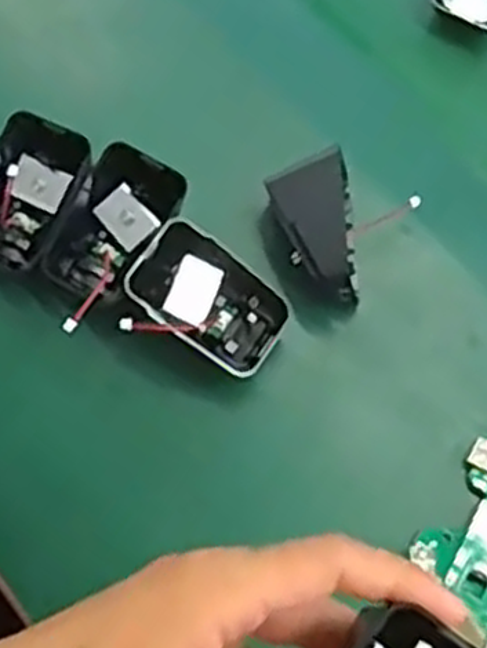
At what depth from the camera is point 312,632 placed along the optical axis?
31.7cm

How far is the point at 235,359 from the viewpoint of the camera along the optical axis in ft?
1.437

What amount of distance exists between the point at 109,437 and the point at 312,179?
5.91 inches

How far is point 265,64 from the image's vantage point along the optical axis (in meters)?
0.516

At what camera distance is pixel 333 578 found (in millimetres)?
284

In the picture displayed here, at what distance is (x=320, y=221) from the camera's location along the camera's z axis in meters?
0.436

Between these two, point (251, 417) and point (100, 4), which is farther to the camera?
point (100, 4)

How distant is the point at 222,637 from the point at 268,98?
30.8 centimetres

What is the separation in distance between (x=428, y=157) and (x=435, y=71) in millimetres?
59

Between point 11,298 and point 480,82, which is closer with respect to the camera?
point 11,298

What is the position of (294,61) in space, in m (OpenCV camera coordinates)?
(0.028, -0.143, 0.519)

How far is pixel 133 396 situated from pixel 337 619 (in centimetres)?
17.4

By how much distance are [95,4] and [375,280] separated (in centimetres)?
21.4

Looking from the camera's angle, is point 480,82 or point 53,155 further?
point 480,82

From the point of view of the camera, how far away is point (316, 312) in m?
0.465

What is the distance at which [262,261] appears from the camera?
0.469 meters

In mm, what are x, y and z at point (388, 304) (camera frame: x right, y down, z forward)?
(70, -10, 468)

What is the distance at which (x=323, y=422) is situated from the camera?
0.451m

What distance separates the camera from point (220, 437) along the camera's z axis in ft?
1.493

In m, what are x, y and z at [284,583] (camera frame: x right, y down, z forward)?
(0.012, 0.072, 0.280)

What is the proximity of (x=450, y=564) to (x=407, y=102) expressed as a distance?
9.51 inches
